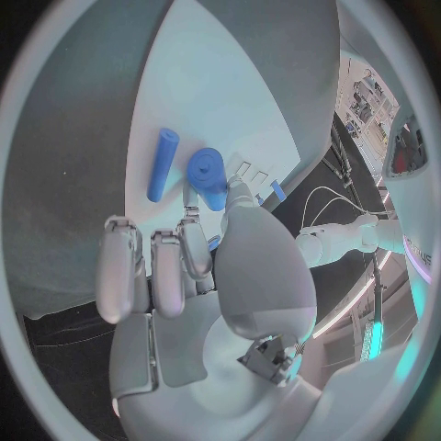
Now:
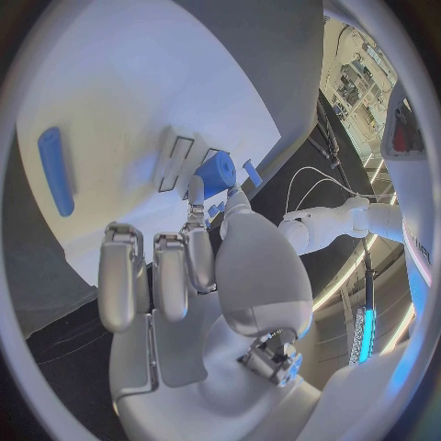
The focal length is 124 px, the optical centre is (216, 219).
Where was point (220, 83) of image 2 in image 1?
[271, 124]
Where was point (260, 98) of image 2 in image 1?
[291, 133]
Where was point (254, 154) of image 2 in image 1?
[280, 174]
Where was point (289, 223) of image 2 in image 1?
[305, 237]
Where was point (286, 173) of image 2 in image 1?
[302, 191]
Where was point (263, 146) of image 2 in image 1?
[287, 167]
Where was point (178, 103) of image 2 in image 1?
[247, 135]
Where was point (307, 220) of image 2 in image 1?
[321, 235]
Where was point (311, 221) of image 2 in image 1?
[325, 236]
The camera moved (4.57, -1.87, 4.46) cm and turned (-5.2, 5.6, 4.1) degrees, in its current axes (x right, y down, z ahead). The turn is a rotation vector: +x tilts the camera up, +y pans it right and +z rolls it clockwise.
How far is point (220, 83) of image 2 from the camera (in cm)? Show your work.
Match in image 1: (271, 124)
Lens distortion: too large to triangulate
Depth by eye ~ 8.0 cm
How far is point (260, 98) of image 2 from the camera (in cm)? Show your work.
Match in image 1: (291, 133)
Lens distortion: too large to triangulate
Depth by eye ~ 11.9 cm
